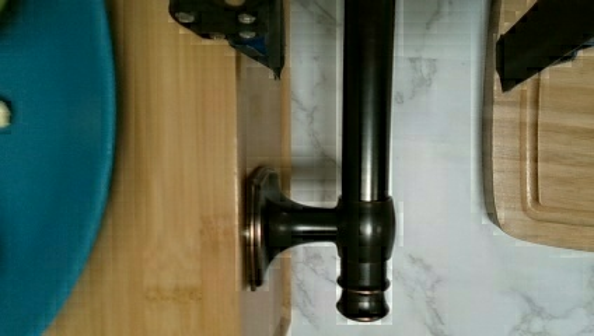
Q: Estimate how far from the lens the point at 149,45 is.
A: Close to 14.8 cm.
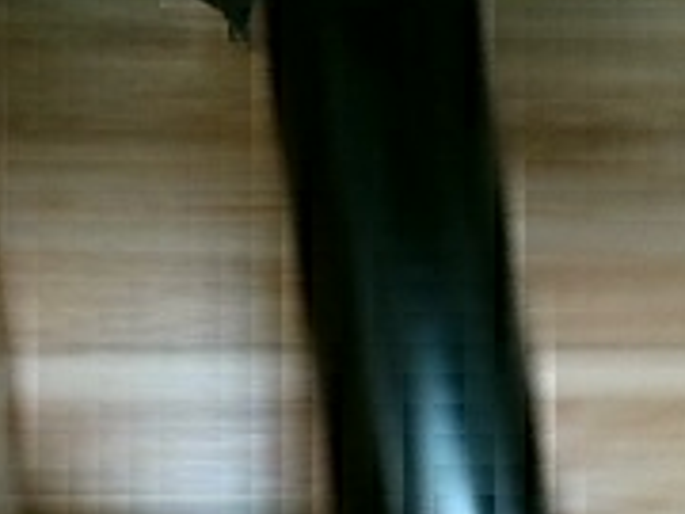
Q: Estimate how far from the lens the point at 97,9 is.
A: Close to 17.8 cm.
